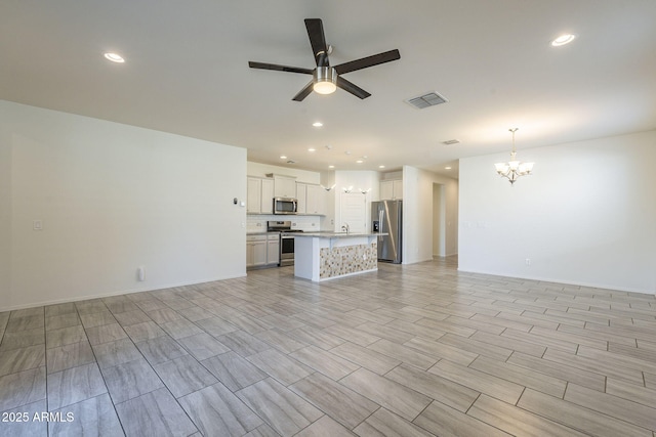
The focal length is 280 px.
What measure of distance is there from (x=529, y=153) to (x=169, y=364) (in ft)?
23.2

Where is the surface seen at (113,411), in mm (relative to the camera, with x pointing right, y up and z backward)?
(-1368, -1234, -1781)

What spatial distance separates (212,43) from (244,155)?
3656 mm

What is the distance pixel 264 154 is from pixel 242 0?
15.0ft

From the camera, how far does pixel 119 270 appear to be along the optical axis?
14.7ft

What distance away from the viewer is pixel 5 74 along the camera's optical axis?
2980mm

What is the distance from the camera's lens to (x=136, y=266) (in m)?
4.64

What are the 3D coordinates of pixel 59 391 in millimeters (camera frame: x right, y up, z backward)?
(-1913, -1236, -1995)

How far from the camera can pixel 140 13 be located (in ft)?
6.84

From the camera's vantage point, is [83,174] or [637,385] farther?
[83,174]

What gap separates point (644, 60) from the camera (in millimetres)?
2617

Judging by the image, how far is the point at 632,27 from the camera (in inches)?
85.4

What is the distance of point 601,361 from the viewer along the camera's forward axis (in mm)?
2469

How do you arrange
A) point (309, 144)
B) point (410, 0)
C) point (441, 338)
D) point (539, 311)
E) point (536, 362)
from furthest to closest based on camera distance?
point (309, 144) > point (539, 311) > point (441, 338) > point (536, 362) > point (410, 0)

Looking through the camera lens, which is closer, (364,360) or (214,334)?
(364,360)

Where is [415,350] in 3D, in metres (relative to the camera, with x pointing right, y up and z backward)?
(0.83, -1.25, -2.64)

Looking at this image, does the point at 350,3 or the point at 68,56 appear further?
the point at 68,56

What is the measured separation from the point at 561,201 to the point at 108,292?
27.2 feet

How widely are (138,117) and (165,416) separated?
4.11 metres

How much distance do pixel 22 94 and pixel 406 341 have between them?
5.41m

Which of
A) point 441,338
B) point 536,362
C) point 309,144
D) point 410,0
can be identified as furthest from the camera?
point 309,144

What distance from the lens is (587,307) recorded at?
4000mm

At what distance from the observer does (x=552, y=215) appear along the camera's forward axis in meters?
5.61
